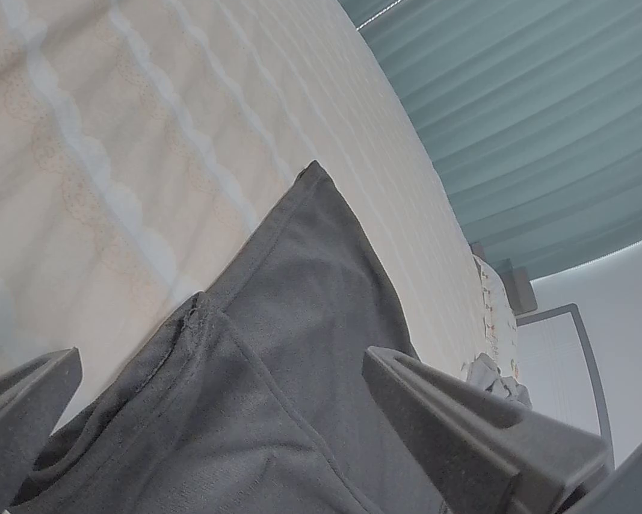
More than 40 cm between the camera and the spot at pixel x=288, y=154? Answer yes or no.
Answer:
no
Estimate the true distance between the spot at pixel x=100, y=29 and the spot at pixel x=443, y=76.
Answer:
Approximately 163.8 cm.
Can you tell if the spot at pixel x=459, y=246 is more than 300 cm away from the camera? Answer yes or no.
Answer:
no
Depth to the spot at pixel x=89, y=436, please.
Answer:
9.0 cm from the camera.
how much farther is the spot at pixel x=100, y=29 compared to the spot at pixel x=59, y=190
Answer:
Something like 2.5 cm.
